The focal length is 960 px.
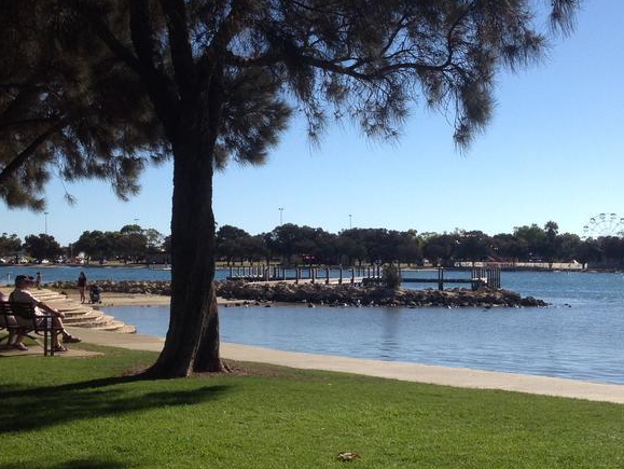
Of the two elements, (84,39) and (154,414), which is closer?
(154,414)

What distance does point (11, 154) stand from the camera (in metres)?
22.8

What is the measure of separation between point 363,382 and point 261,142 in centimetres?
657

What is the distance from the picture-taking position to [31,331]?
1731cm

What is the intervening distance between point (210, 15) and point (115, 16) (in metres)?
4.22

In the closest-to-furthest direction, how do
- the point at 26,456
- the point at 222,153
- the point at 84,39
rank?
the point at 26,456
the point at 84,39
the point at 222,153

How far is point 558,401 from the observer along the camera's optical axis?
11119 mm

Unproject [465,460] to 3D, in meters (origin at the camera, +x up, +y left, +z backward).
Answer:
(-1.73, -1.17, -7.23)

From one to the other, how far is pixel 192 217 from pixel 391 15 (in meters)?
3.66

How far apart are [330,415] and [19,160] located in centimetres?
1170

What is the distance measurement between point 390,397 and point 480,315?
2005 inches

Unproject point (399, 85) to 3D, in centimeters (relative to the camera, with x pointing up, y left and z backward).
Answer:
(216, -127, -1394)

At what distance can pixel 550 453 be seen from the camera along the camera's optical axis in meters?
7.53

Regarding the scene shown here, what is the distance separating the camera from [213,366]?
13.4 metres

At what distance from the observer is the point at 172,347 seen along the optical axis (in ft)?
41.2

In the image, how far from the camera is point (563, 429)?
345 inches

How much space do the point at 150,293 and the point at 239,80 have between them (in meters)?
58.6

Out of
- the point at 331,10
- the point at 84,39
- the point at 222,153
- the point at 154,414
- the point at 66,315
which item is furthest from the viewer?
the point at 66,315

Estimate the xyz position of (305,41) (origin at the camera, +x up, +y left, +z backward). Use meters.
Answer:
(2.43, 0.08, -12.19)

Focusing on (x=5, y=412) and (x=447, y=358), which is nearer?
(x=5, y=412)

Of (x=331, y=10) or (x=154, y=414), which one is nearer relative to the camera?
(x=154, y=414)

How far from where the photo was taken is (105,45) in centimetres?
1597

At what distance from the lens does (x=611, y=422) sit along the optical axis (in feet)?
30.7
